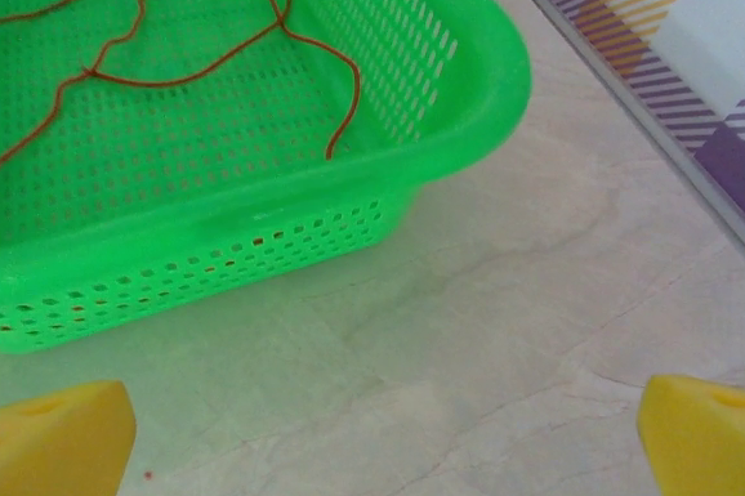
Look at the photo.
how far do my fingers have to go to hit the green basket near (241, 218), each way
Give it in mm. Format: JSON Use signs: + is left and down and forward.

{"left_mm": 39, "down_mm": -10, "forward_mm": 55}

